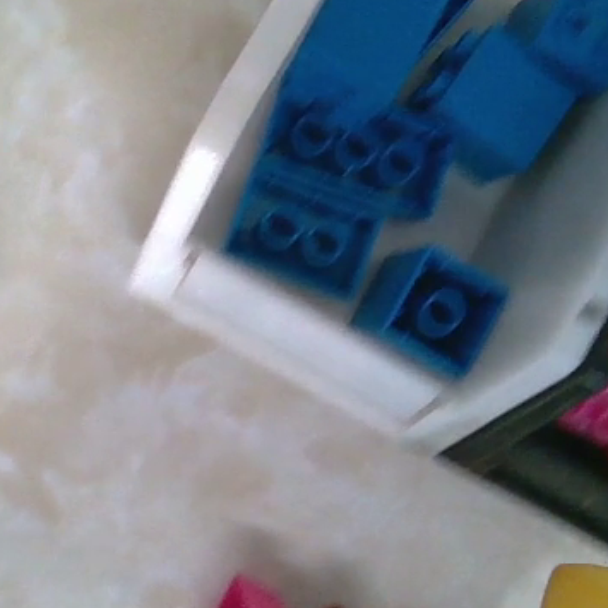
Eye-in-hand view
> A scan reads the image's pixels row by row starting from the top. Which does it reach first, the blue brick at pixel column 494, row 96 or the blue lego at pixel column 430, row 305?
the blue brick
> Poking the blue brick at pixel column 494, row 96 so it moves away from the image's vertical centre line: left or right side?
left
